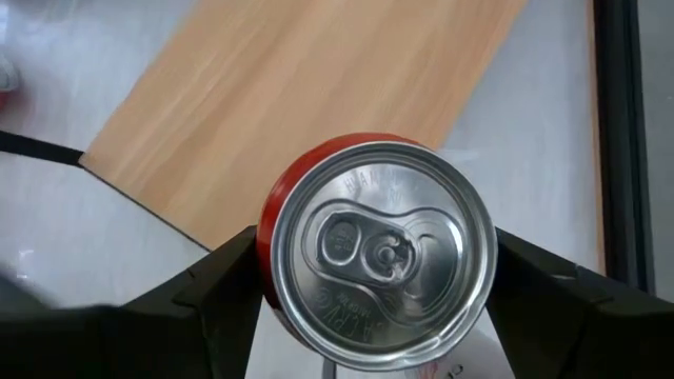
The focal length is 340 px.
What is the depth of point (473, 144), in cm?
27.6
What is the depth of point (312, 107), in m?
0.23
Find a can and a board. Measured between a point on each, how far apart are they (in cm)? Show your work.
Can: pixel (377, 235), depth ≈ 8.9 cm
Board: pixel (279, 74), depth ≈ 23.1 cm
Offset across the image ≈ 10.2 cm
Depth offset = 23.1 - 8.9 = 14.2 cm
Straight-line distance = √(offset across the image² + depth offset²) = √(10.2² + 14.2²) = 17.5 cm
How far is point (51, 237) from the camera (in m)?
0.27
